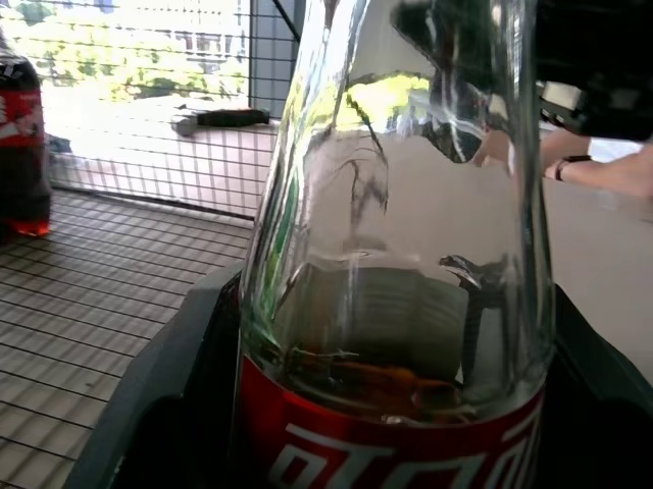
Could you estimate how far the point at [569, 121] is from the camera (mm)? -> 130 millimetres
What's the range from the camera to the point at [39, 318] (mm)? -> 209 millimetres
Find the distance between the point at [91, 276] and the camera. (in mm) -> 249 millimetres
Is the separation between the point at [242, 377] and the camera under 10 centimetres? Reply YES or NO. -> YES
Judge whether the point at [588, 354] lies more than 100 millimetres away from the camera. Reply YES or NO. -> NO
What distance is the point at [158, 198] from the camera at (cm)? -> 36.2 centimetres
